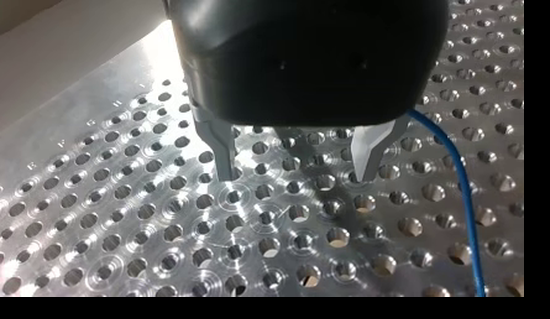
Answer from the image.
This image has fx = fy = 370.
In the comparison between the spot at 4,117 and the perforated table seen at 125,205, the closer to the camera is the perforated table seen at 125,205.
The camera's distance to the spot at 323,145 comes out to 18.6 cm.
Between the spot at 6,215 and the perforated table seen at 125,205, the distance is 6.5 cm.
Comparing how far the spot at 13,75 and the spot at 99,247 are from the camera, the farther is the spot at 13,75.
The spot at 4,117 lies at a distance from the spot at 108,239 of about 163.7 cm.
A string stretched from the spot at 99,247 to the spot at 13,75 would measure 188.7 cm.
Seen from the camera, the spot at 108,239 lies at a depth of 17.3 cm.
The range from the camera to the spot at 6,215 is 19.2 cm.
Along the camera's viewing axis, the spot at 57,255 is 17.1 cm out.
